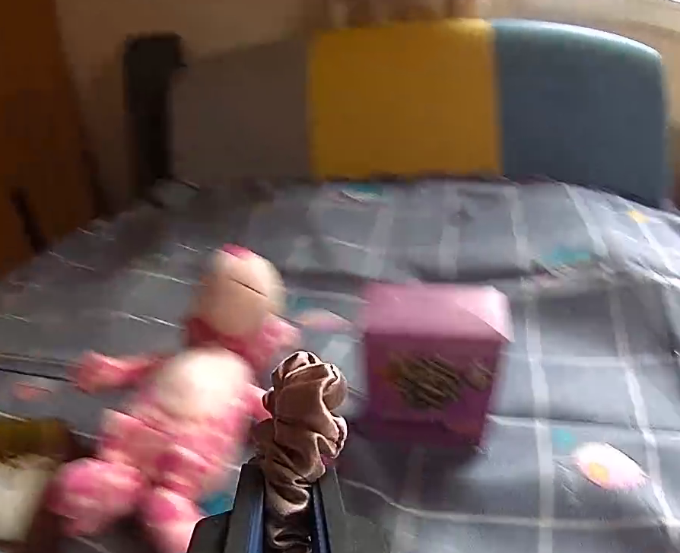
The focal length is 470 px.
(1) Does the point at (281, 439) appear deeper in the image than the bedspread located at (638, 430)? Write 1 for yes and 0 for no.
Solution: 0
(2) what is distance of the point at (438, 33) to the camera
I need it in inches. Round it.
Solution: ~33 inches
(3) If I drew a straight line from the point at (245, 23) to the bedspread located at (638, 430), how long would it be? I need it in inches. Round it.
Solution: ~49 inches
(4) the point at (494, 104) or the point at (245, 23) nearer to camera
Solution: the point at (494, 104)
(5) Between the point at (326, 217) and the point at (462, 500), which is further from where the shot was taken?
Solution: the point at (326, 217)
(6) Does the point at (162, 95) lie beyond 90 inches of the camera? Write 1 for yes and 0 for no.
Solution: 0
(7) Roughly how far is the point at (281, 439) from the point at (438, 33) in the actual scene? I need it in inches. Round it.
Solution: ~37 inches
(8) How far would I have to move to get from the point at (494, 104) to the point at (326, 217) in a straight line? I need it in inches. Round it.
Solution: ~16 inches
